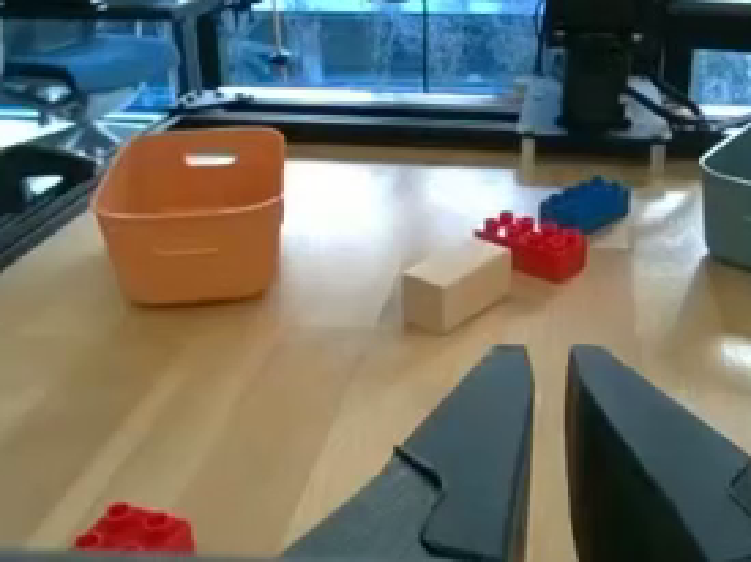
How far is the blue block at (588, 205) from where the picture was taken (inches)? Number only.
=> 23.9
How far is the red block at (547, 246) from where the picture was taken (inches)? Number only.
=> 21.3
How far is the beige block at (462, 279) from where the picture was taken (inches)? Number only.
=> 18.9
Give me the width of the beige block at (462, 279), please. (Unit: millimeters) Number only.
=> 38
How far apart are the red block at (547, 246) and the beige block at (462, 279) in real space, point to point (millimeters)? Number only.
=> 82
